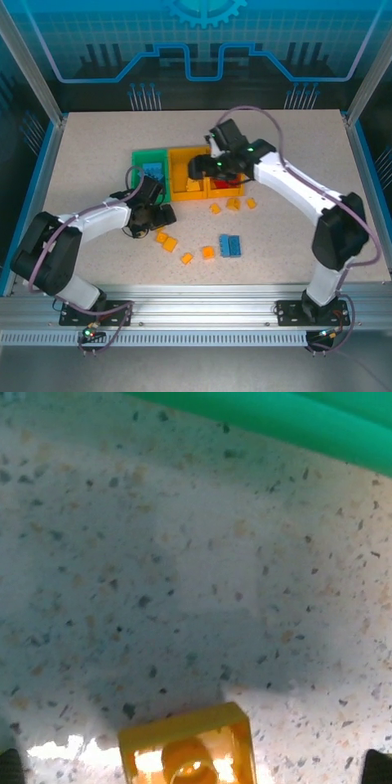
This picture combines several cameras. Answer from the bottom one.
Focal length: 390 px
Q1. L/R offset to the green container at x=386, y=437 from the tips? No need to be exact.
A1. 3 cm to the right

